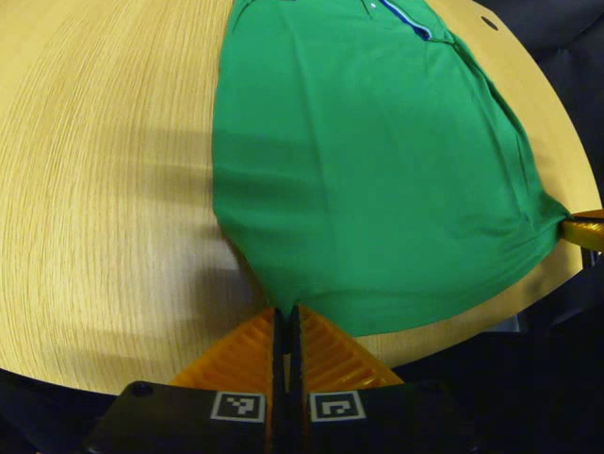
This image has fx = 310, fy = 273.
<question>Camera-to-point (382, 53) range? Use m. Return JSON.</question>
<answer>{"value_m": 0.261}</answer>
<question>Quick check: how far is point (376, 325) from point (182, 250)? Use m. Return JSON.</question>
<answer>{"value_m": 0.135}</answer>
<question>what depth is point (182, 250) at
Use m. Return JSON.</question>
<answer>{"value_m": 0.169}</answer>
